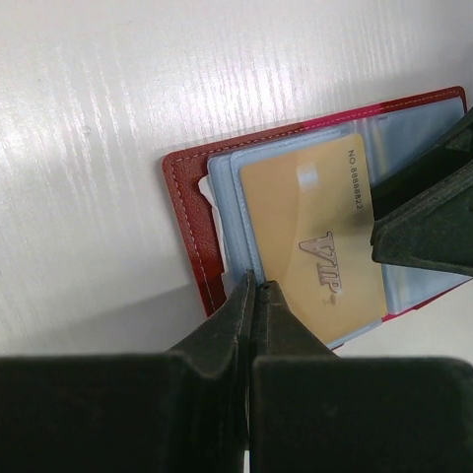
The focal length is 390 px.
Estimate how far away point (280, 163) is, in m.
0.144
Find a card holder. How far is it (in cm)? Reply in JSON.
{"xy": [183, 167], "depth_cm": 13.8}
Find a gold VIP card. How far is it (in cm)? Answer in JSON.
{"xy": [308, 196], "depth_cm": 15.1}
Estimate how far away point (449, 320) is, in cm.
22.1
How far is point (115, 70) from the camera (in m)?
0.125
